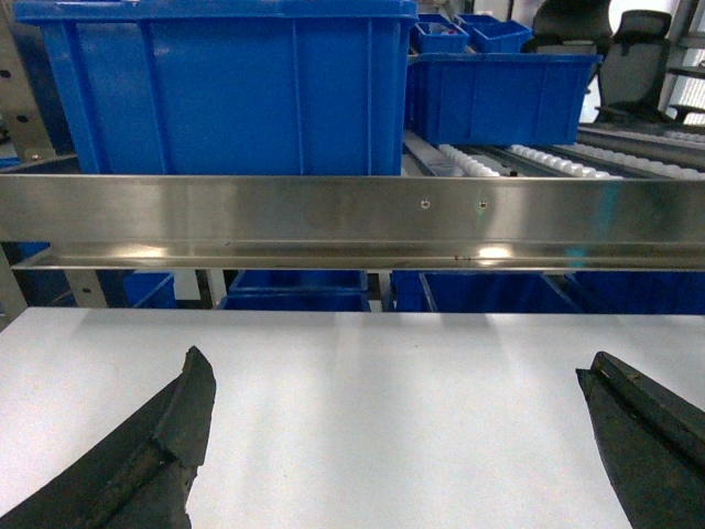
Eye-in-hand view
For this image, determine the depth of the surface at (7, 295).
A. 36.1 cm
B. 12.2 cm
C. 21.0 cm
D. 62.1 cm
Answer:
D. 62.1 cm
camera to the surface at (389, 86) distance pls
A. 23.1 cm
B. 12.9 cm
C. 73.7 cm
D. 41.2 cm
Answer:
D. 41.2 cm
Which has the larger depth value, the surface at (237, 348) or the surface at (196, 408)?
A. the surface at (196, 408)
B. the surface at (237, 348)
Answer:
B. the surface at (237, 348)
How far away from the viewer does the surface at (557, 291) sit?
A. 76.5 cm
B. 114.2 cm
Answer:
B. 114.2 cm
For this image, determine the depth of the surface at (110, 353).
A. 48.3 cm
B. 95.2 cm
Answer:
A. 48.3 cm
